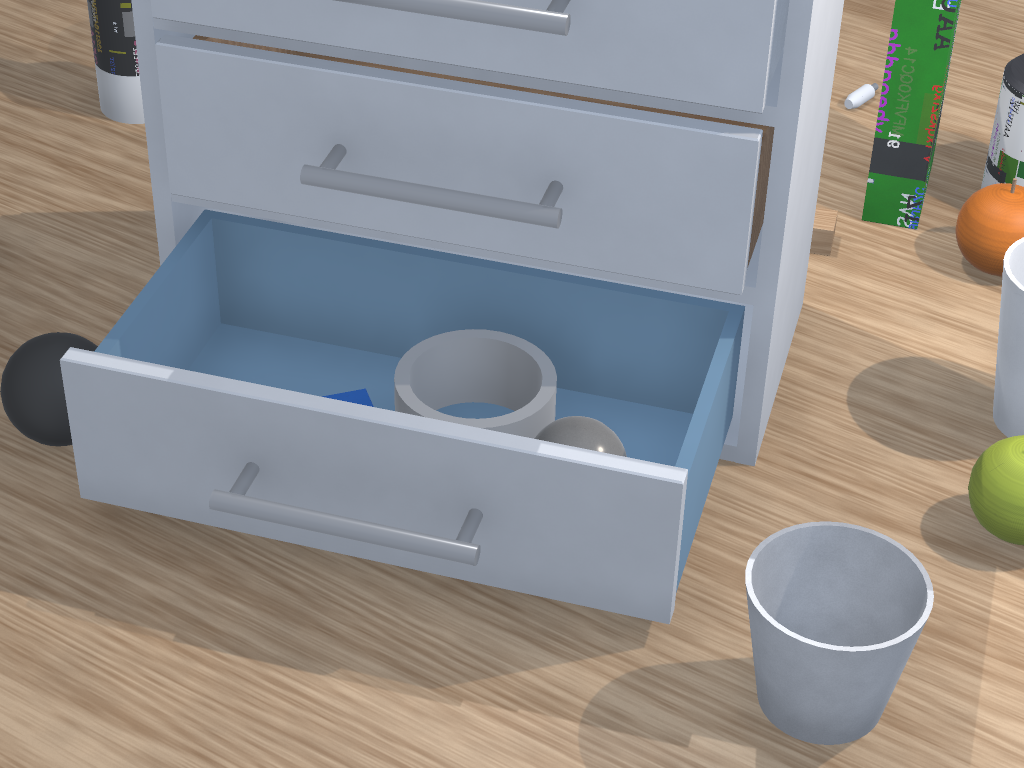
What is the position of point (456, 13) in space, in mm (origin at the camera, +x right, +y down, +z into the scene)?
(-28, -185, 967)

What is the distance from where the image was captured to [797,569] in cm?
99.2

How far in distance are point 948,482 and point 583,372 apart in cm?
22.4

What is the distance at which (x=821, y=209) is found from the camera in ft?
4.364

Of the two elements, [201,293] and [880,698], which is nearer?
[880,698]

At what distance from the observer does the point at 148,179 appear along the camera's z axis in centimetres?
138.2

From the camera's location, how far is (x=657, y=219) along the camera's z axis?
1048mm

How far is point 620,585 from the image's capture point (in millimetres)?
1012

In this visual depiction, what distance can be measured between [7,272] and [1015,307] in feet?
2.125

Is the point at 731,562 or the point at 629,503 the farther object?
the point at 731,562

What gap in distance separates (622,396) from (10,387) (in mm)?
357

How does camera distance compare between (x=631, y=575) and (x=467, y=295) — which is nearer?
(x=631, y=575)

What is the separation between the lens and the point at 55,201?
135.7 centimetres

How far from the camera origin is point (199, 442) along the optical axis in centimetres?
103.7

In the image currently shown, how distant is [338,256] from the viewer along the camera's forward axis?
1.164 metres

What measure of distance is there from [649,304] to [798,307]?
16.4 cm

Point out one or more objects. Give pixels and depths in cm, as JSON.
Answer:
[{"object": "cup", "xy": [837, 608], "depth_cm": 100.4}]

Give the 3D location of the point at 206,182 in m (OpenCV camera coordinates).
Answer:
(-0.176, -0.116, 1.119)
